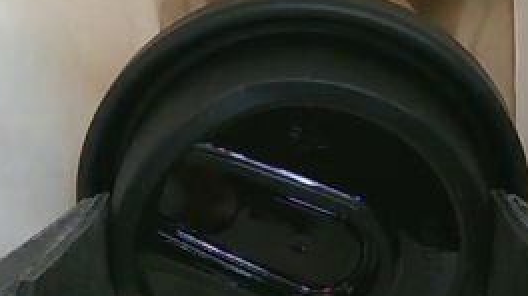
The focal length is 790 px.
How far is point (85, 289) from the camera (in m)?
0.12
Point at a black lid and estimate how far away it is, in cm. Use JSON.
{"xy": [299, 153], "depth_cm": 13.6}
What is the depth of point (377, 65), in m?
0.13
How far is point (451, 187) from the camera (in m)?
0.13
